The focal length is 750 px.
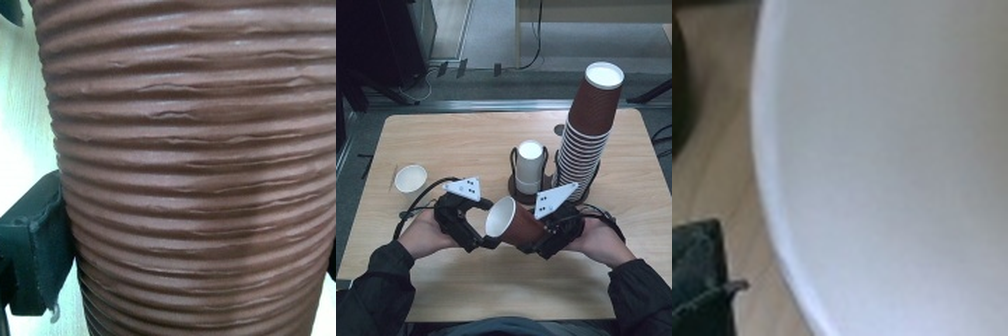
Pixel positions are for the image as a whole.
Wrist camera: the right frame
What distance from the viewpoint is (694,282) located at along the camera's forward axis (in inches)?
3.42

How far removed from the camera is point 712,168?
0.25 meters

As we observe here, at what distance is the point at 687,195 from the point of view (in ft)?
0.79

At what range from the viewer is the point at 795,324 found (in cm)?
21.8

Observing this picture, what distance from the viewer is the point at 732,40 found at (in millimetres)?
276

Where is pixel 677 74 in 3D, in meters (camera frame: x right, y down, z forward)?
(-0.047, -0.028, 0.253)

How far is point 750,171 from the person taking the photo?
247 millimetres

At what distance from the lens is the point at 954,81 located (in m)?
0.12

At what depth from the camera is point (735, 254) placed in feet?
0.76

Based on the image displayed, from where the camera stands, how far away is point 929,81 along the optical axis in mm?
111
